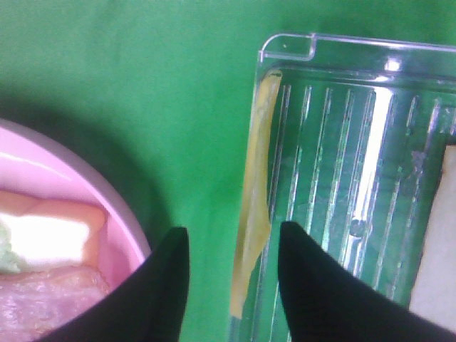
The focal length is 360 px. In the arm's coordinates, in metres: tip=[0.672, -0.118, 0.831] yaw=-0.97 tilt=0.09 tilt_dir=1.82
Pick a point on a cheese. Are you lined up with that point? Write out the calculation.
Cheese: at (48, 234)
Going straight down, the gripper lands at: (238, 163)
Gap right in the picture ~ -0.099 m
Gap up in the picture ~ -0.033 m
Picture right, in the arm's axes = (cos(yaw), sin(yaw)) = (cos(-0.97), sin(-0.97)) = (0.565, -0.825)
Picture up, in the arm's axes = (-sin(yaw), cos(yaw)) = (0.825, 0.565)
Move = gap right * picture right + gap up * picture up = -0.099 * (0.565, -0.825) + (-0.033) * (0.825, 0.565) = (-0.083, 0.063) m
Goal = tip + move = (0.672, -0.118) + (-0.083, 0.063) = (0.589, -0.055) m
Length of the move = sqrt((-0.083)**2 + 0.063**2) = 0.104 m
Lined up (within 0.02 m)? 0.104 >= 0.02, so no
